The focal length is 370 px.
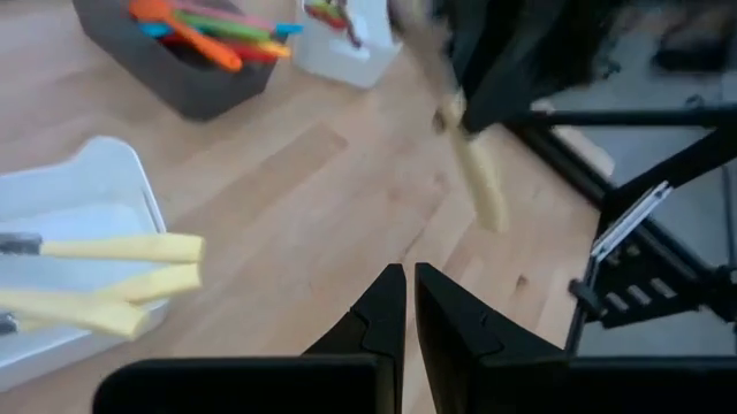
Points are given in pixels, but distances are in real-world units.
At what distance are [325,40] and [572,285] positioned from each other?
0.471 m

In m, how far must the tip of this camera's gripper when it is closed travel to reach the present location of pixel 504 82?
0.120

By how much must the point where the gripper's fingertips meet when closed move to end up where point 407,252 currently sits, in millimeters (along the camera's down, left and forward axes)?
(29, -31, 326)

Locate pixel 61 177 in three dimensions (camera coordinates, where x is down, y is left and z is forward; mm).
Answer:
(-25, 234, 278)

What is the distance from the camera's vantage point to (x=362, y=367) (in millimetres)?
35

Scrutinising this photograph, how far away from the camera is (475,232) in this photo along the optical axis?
19.61 inches

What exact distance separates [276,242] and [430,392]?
0.212m

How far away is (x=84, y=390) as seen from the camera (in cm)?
25.9

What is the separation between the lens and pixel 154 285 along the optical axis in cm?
23.0

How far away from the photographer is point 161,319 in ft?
0.940

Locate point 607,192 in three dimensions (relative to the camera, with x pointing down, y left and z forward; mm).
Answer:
(-32, -417, 654)

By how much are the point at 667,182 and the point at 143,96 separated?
72.3 cm

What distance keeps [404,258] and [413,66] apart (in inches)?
14.30

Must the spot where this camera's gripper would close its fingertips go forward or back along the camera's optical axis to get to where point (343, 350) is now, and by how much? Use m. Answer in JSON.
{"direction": "back", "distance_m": 0.049}

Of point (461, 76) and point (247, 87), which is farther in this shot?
point (247, 87)

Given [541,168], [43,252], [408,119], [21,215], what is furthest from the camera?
[541,168]

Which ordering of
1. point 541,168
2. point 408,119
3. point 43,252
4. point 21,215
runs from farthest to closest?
point 541,168
point 408,119
point 21,215
point 43,252

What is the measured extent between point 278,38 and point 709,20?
0.350 meters

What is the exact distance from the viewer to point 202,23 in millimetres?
393

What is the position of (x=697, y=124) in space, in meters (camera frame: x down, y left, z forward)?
(-0.119, -0.450, 0.509)

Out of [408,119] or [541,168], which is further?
[541,168]

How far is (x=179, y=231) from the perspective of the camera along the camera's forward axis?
1.118ft

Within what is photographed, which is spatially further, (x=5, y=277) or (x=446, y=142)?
(x=446, y=142)

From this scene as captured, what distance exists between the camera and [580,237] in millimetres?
592

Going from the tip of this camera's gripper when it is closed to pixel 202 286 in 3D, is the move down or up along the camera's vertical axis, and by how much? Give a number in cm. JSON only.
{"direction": "down", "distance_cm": 4.7}

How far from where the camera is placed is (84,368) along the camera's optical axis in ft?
0.870

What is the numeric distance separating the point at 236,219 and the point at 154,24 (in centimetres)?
23.6
